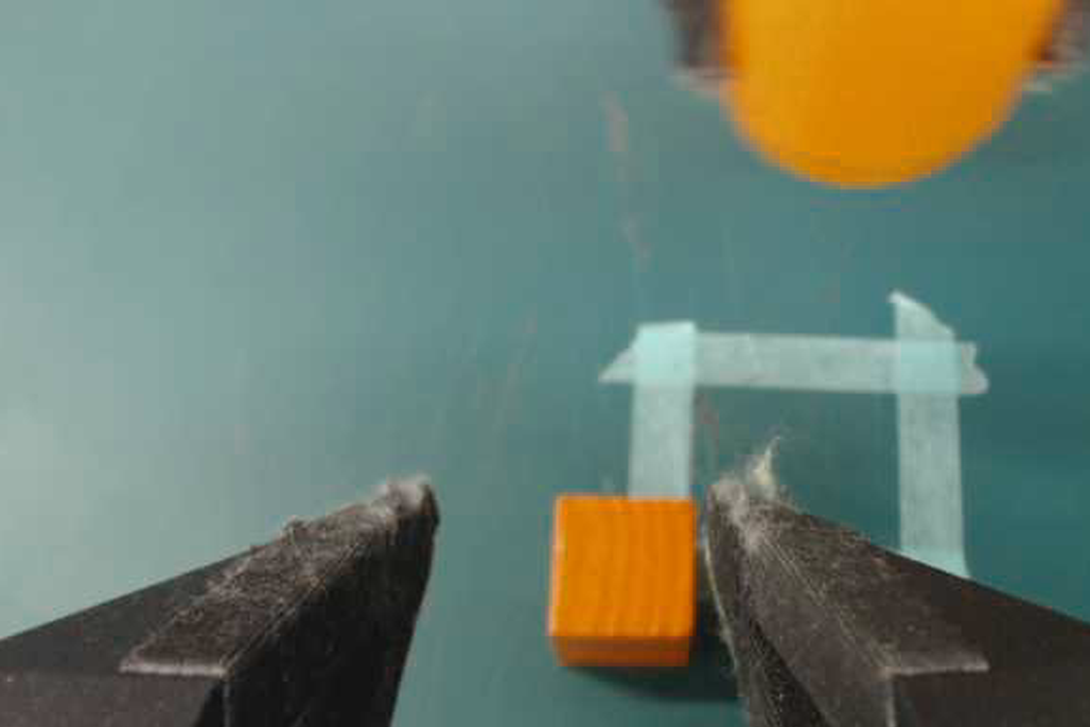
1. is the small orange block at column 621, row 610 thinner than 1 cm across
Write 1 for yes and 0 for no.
0
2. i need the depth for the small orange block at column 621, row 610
about 21.0 cm
